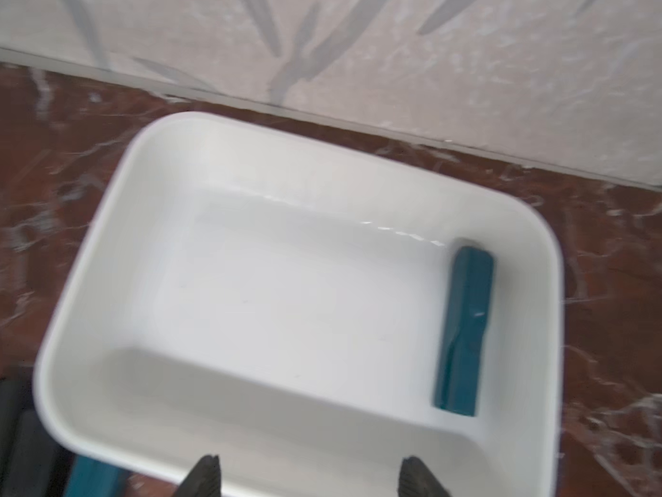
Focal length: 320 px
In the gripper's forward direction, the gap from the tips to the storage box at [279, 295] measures 206 millimeters.
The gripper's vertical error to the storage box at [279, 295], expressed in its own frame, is 55 millimeters down.
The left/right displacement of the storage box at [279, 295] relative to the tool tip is 27 millimeters to the left.
